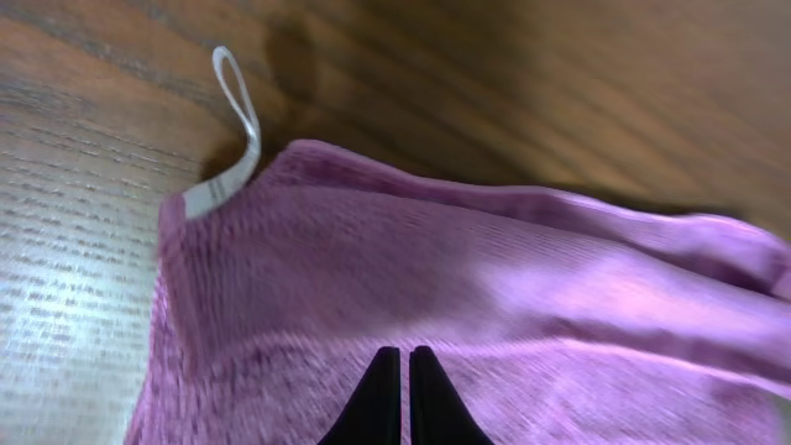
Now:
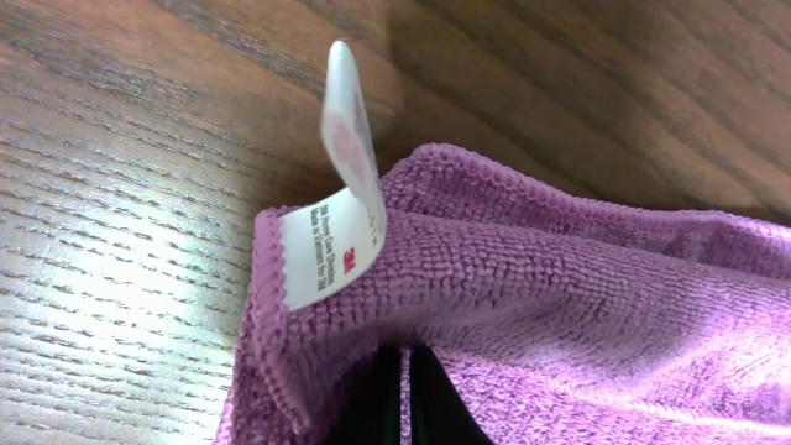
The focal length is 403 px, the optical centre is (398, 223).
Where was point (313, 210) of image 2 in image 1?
[194, 190]
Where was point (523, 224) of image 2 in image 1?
[371, 194]
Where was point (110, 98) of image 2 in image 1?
[12, 109]
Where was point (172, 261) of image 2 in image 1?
[80, 241]
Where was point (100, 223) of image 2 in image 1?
[11, 212]
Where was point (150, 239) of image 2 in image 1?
[58, 223]
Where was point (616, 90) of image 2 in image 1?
[438, 89]
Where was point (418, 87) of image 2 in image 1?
[277, 92]
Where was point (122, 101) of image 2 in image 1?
[24, 111]
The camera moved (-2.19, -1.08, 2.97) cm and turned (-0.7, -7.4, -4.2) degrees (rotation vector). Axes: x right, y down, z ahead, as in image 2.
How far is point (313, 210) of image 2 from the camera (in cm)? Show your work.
In image 1: (194, 190)
Lens distortion: small
With the camera's turn undone = (194, 190) rotated by (0.7, 7.4, 4.2) degrees = (258, 175)
Parallax in x = 258 − 313 = -55 px
Pixels from centre = 258 − 398 = -140 px
Depth = (focal length × move right − pixels from centre × move ahead) / parallax = (403 × (-2.19) − (-140) × 2.97) / (-55) = (-882.57 − (-415.8)) / (-55) = -466.77 / (-55) = 8.5 cm
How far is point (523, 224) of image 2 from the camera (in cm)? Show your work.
In image 1: (371, 194)
Lens distortion: small
With the camera's turn undone = (371, 194) rotated by (0.7, 7.4, 4.2) degrees = (425, 189)
Parallax in x = 425 − 523 = -98 px
Pixels from centre = 425 − 398 = 27 px
Depth = (focal length × move right − pixels from centre × move ahead) / parallax = (403 × (-2.19) − 27 × 2.97) / (-98) = (-882.57 − 80.19) / (-98) = -962.76 / (-98) = 9.8 cm
